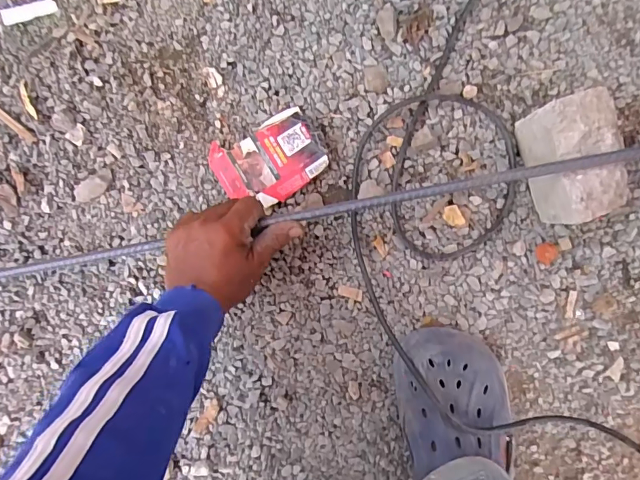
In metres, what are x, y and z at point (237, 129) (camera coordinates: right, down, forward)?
(-0.088, -0.118, 0.482)

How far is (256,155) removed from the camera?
474mm

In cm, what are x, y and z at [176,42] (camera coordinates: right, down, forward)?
(-15.2, -20.9, 48.1)

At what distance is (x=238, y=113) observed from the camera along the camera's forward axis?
0.481 metres

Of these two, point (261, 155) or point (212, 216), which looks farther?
point (261, 155)

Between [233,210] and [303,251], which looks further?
[303,251]

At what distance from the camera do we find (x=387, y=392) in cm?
48.9

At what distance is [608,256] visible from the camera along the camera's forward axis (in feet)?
1.538

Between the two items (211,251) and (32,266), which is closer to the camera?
(211,251)

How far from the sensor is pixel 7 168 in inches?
19.46

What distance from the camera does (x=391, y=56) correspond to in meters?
0.465

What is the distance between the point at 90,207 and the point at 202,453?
0.291m

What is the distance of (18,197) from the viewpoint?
1.623ft

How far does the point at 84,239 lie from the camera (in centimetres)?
49.5

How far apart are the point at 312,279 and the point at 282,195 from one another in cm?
9.5

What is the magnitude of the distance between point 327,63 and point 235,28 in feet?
0.341

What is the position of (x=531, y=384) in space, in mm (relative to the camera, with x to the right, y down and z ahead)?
(224, 153, 480)

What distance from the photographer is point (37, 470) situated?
8.58 inches

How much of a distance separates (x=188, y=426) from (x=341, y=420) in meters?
0.164

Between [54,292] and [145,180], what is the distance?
15.9 centimetres

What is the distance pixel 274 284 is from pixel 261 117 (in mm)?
177
